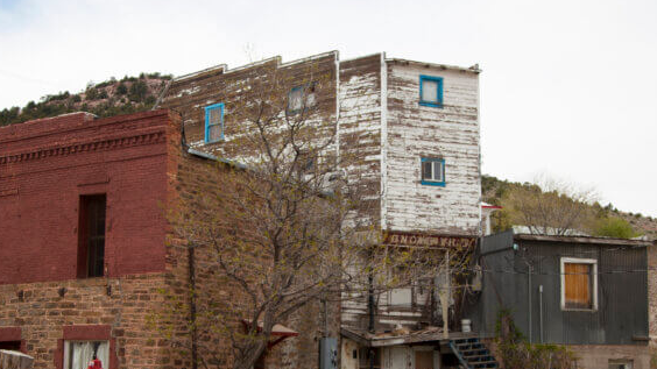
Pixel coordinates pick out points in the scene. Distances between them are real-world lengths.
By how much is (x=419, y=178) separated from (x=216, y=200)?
1118cm

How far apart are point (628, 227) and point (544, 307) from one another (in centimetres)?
3456

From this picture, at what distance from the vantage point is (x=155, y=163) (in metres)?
18.4

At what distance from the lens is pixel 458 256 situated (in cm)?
2739

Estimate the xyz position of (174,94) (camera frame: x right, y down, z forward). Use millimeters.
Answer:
(-6561, -3814, 34328)

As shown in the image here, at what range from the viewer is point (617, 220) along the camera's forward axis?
55.5 metres

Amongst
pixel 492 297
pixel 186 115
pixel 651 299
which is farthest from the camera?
pixel 651 299

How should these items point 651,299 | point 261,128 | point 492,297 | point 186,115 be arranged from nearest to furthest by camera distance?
point 261,128 → point 492,297 → point 186,115 → point 651,299

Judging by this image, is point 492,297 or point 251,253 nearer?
point 251,253

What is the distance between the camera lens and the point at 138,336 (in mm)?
17792

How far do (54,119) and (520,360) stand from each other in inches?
578

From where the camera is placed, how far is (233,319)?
19505mm

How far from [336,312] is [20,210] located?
32.8 feet

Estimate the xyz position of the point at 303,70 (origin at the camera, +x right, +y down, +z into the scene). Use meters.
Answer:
(-0.95, -4.36, 30.61)

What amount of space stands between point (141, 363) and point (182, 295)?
1745 millimetres

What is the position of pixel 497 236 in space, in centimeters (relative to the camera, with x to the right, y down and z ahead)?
(553, 171, 2566)

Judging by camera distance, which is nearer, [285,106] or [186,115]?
[285,106]

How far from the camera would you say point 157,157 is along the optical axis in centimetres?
1844

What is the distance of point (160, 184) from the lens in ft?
59.8

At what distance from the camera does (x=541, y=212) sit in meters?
47.0

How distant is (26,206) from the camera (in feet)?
67.2

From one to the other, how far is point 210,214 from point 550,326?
11.6 meters

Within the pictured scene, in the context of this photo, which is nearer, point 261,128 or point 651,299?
point 261,128
